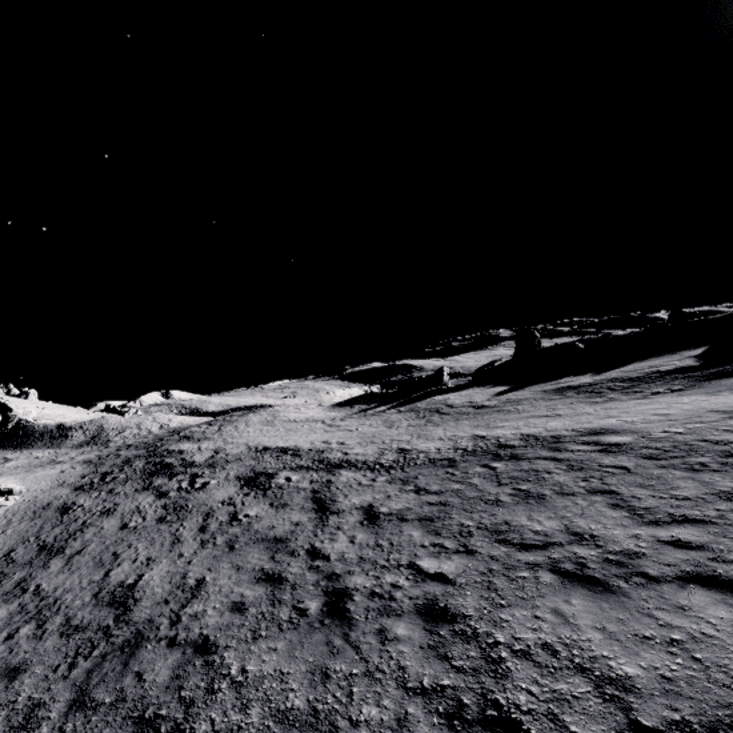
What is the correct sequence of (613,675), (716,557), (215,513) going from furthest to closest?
(215,513) > (716,557) > (613,675)

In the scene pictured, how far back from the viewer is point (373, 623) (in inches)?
280

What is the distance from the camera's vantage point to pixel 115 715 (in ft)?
20.5

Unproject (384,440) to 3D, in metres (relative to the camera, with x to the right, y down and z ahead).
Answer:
(0.94, 4.21, 23.85)

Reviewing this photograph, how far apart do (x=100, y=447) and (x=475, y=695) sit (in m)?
44.9

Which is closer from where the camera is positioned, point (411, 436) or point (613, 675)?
point (613, 675)

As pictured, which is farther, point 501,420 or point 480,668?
point 501,420

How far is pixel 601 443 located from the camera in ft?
48.6

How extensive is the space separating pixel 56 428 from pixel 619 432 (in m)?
55.8

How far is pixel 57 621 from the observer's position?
9.75 m

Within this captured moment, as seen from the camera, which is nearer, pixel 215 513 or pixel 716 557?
pixel 716 557

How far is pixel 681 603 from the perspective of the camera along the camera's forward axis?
20.0 feet

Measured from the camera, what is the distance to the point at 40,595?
37.5 feet

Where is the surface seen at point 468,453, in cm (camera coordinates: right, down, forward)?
(403, 356, 1736)

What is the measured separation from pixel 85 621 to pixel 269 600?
466 cm

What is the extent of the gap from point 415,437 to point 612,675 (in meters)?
18.3

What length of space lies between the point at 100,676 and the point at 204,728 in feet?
10.2

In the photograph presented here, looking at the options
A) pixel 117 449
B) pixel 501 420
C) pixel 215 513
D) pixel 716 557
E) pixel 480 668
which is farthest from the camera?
pixel 117 449

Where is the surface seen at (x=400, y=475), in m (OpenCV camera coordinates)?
(1.22, 4.11, 16.01)

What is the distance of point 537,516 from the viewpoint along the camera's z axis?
32.3 ft

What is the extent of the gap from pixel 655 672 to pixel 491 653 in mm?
1838

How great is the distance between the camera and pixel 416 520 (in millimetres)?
11180

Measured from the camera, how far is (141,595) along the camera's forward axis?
10.2m
